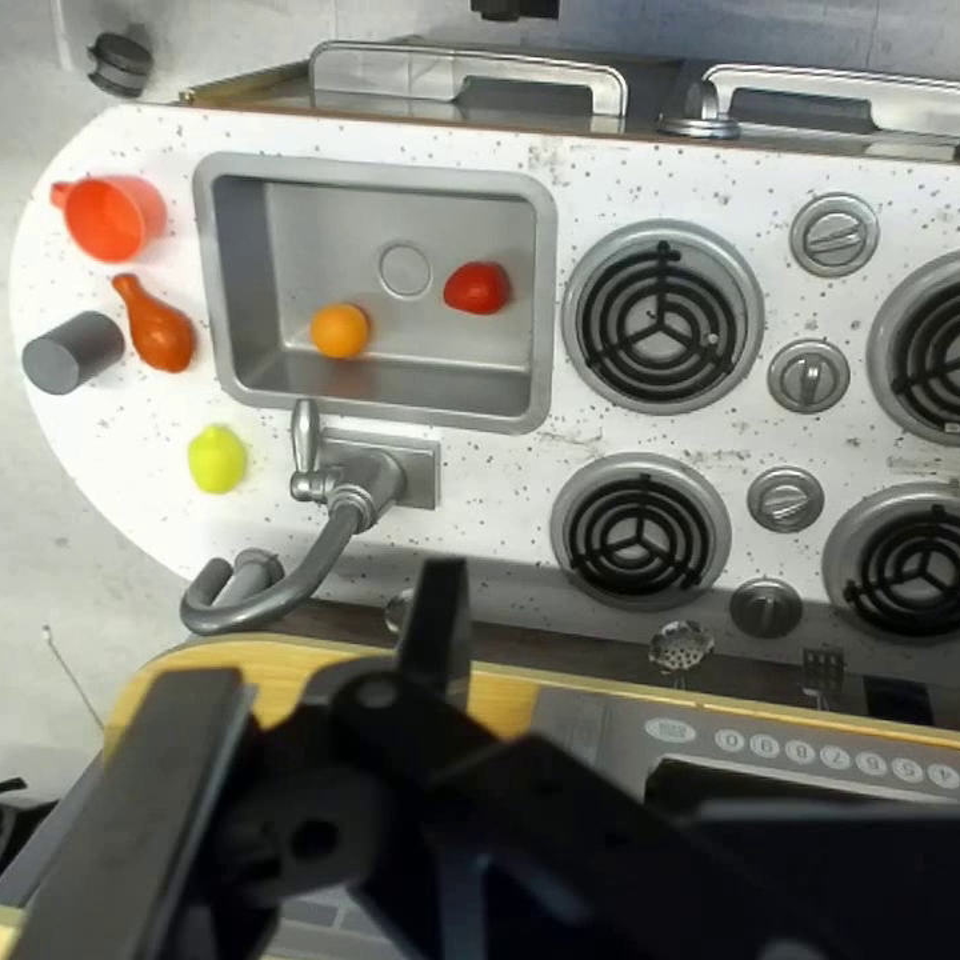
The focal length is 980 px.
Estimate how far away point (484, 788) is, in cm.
8.9
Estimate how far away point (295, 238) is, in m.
0.728
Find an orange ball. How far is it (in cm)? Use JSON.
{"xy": [339, 322], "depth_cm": 72.3}
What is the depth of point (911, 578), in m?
0.710
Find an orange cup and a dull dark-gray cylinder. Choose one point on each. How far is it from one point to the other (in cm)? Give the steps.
Orange cup: pixel (114, 204), depth ≈ 64.2 cm
Dull dark-gray cylinder: pixel (72, 351), depth ≈ 67.5 cm
Difference in the image plane ≈ 10.2 cm
Depth difference = 67.5 - 64.2 = 3.3 cm
Total distance = sqrt(difference in the image plane^2 + depth difference^2) = sqrt(10.2^2 + 3.3^2) = 10.7 cm
